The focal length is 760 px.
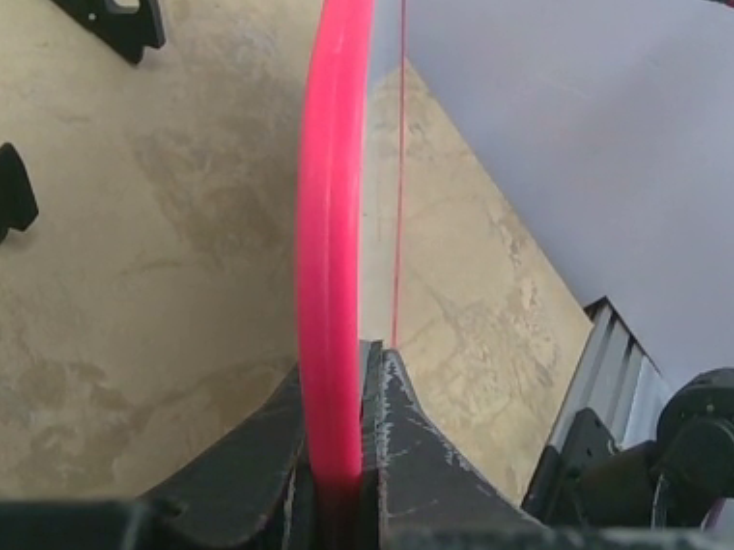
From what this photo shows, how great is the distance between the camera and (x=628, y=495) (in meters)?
0.44

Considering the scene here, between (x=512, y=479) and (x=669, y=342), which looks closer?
(x=512, y=479)

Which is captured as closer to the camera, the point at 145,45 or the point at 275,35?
the point at 145,45

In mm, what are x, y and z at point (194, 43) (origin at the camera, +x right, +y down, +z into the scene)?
(-104, -140, 451)

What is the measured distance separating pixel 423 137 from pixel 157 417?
39.4cm

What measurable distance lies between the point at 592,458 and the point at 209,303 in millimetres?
323

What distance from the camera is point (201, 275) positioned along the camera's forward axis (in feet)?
1.19

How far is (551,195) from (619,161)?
71 mm

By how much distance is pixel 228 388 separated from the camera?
339 millimetres

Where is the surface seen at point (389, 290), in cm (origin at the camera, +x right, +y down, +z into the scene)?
(1.4, 0.9, 47.3)

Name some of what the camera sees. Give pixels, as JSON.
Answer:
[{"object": "whiteboard", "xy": [335, 161]}]

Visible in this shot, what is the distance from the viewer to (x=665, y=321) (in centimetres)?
71.7

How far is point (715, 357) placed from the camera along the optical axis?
71.2 centimetres

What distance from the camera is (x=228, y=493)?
0.08 meters

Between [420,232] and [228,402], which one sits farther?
[420,232]

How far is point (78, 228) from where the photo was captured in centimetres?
32.2

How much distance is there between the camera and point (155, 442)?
0.30 m

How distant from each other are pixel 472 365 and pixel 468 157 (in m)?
0.25
